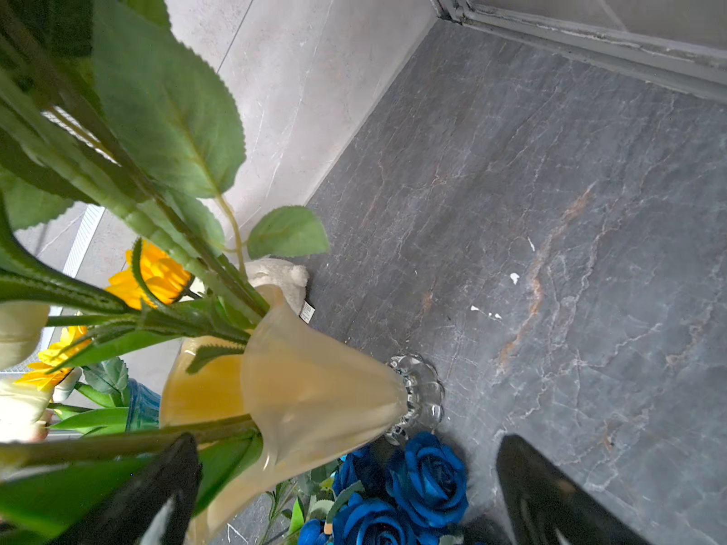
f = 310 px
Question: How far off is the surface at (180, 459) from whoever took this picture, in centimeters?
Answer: 8

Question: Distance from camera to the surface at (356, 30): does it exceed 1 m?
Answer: No

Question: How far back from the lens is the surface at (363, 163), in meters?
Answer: 0.51

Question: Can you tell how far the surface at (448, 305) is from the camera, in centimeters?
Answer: 34

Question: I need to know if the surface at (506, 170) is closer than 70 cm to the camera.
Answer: Yes

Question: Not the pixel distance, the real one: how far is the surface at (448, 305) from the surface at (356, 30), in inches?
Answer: 17

